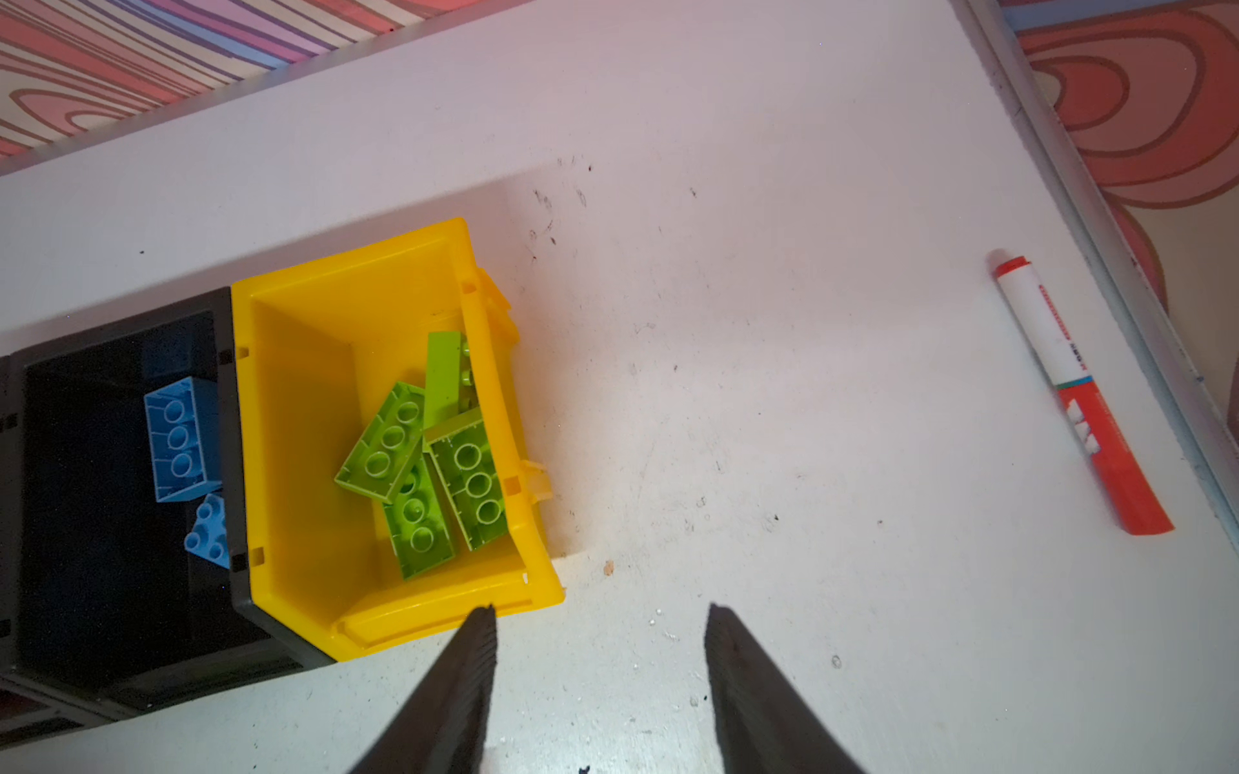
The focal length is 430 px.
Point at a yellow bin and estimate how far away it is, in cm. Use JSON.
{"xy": [333, 320], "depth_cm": 24.8}
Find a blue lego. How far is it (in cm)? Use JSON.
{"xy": [182, 407], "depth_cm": 26.4}
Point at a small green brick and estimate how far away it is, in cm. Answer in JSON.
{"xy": [458, 444], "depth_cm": 22.5}
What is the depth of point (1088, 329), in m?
0.248
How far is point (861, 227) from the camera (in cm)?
27.2
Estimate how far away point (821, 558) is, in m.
0.239
